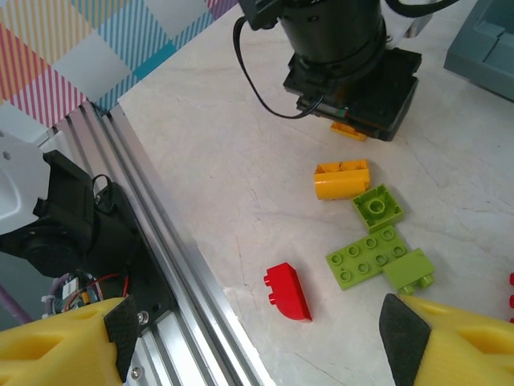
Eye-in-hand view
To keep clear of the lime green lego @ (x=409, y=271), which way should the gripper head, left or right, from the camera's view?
Left.

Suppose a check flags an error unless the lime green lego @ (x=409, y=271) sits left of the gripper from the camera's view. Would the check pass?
No.

